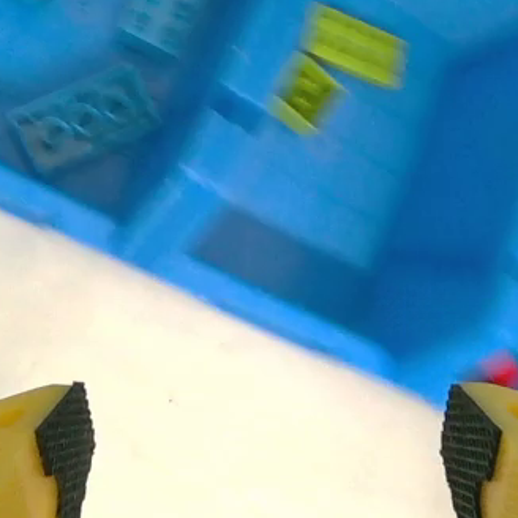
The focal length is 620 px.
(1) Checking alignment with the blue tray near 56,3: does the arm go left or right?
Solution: Left.
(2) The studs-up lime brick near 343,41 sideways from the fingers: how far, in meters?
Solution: Maybe 0.049 m right.
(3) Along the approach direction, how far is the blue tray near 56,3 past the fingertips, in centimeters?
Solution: Estimated 26.0 cm.
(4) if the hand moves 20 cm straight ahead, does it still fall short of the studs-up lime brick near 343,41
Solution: Yes.
